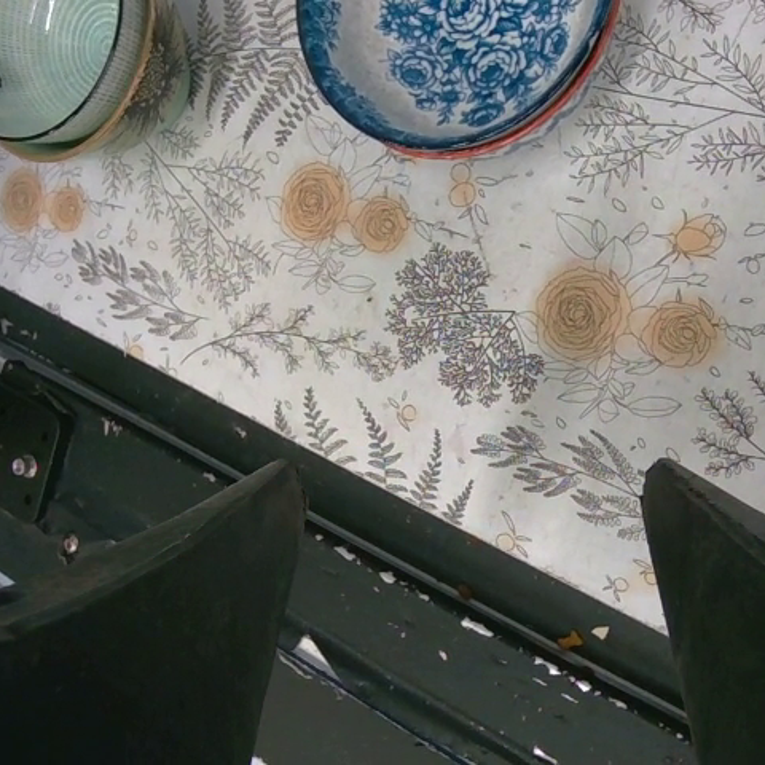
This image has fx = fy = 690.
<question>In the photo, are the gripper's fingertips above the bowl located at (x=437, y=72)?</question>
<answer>No.</answer>
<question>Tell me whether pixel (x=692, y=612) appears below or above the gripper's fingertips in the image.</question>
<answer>Pixel (x=692, y=612) appears below the gripper's fingertips in the image.</answer>
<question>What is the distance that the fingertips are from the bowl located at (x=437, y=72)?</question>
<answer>The gap is 8.0 in.</answer>
